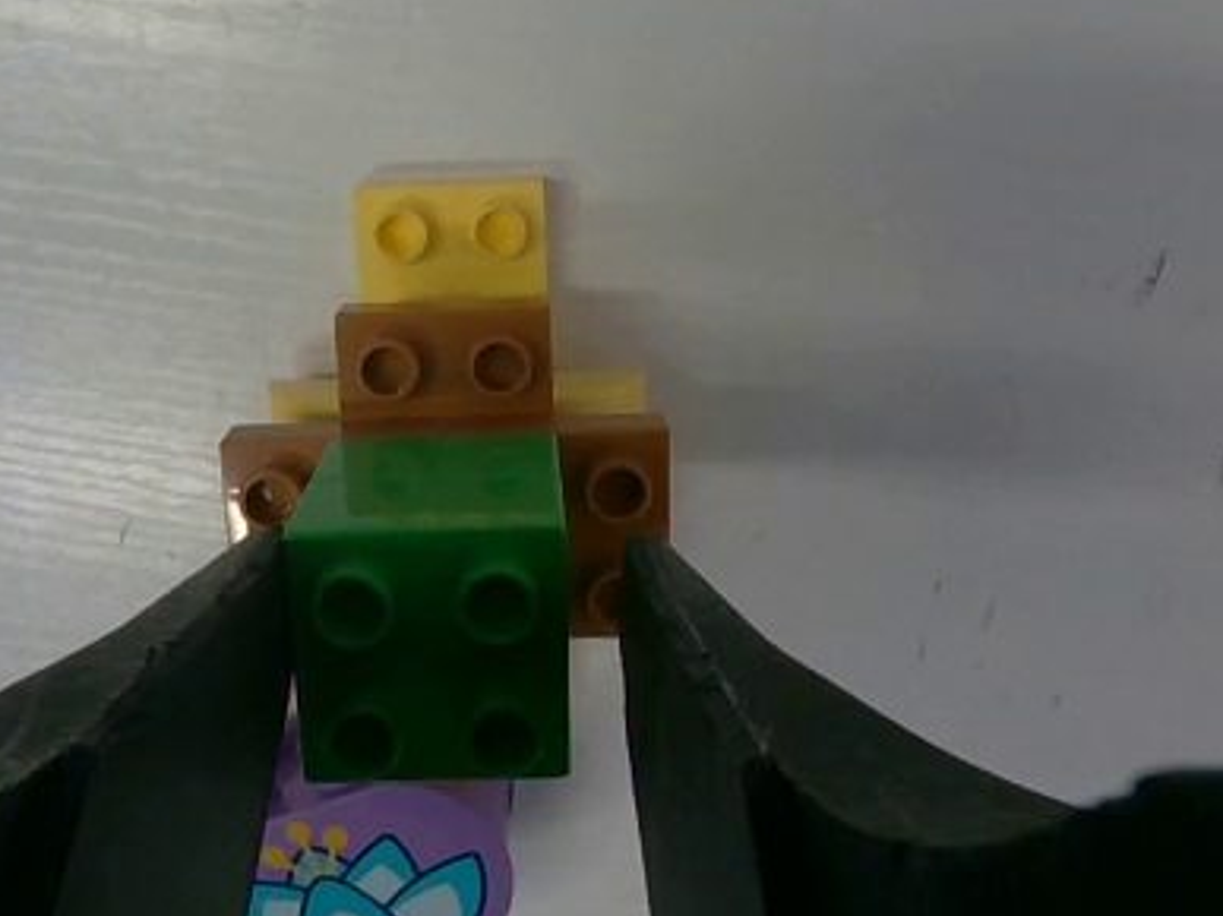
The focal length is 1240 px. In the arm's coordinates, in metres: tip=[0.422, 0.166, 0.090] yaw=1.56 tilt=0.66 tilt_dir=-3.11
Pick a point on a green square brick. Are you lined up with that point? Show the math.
Green square brick: at (428, 573)
Going straight down, the gripper lands at: (454, 564)
Offset right in the image ≈ -0.002 m
Offset up in the image ≈ 0.002 m
Image right, in the arm's axes = (cos(yaw), sin(yaw)) = (cos(1.56), sin(1.56)) = (0.011, 1.000)
Image up, in the arm's axes = (-sin(yaw), cos(yaw)) = (-1.000, 0.011)
Move = offset right * image right + offset up * image up = -0.002 * (0.011, 1.000) + 0.002 * (-1.000, 0.011) = (-0.002, -0.002) m
Goal = tip + move = (0.422, 0.166) + (-0.002, -0.002) = (0.420, 0.164) m
Distance to move = sqrt((-0.002)^2 + (-0.002)^2) = 0.003 m
Lined up (within 0.02 m)? 0.003 < 0.02, so yes
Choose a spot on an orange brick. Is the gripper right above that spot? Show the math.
Orange brick: at (456, 361)
Going straight down, the gripper lands at: (454, 564)
Offset right in the image ≈ -0.003 m
Offset up in the image ≈ 0.017 m
Image right, in the arm's axes = (cos(yaw), sin(yaw)) = (cos(1.56), sin(1.56)) = (0.011, 1.000)
Image up, in the arm's axes = (-sin(yaw), cos(yaw)) = (-1.000, 0.011)
Move = offset right * image right + offset up * image up = -0.003 * (0.011, 1.000) + 0.017 * (-1.000, 0.011) = (-0.017, -0.003) m
Goal = tip + move = (0.422, 0.166) + (-0.017, -0.003) = (0.405, 0.163) m
Distance to move = sqrt((-0.017)^2 + (-0.003)^2) = 0.017 m
Lined up (within 0.02 m)? 0.017 < 0.02, so yes
